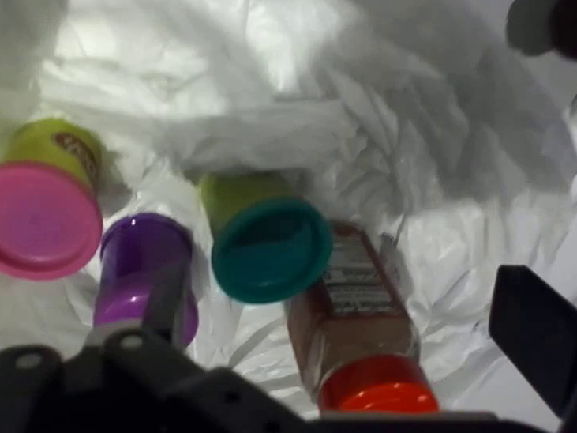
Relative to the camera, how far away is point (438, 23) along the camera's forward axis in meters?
0.247

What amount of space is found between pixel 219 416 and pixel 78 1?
183 millimetres

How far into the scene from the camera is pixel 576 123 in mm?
298

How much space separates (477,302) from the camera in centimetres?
30.8

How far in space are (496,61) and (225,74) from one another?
12.4 centimetres

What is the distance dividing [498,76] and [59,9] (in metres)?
0.193

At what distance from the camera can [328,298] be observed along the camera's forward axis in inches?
9.78

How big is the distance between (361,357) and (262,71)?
12.2cm

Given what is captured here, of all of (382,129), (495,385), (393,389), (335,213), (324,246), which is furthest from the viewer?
(495,385)

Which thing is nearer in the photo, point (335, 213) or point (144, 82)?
point (144, 82)

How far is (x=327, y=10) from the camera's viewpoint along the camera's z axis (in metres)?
0.233

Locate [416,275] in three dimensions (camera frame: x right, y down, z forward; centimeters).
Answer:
(6.6, 3.0, 30.9)

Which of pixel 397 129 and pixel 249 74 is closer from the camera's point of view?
pixel 249 74

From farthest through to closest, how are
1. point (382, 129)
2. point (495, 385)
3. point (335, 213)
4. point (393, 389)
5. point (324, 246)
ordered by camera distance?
point (495, 385) > point (335, 213) > point (382, 129) > point (324, 246) > point (393, 389)

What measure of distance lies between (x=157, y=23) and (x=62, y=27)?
0.121 feet

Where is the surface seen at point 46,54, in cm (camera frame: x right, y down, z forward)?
(-9.5, -6.4, 21.9)

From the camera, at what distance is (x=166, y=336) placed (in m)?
0.122

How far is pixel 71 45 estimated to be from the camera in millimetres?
220

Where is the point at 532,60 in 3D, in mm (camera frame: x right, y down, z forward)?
(110, -71, 274)

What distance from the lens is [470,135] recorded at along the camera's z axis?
27.3 centimetres

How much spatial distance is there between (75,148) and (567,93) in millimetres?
228

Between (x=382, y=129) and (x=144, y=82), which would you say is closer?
(x=144, y=82)

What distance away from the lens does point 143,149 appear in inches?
9.68
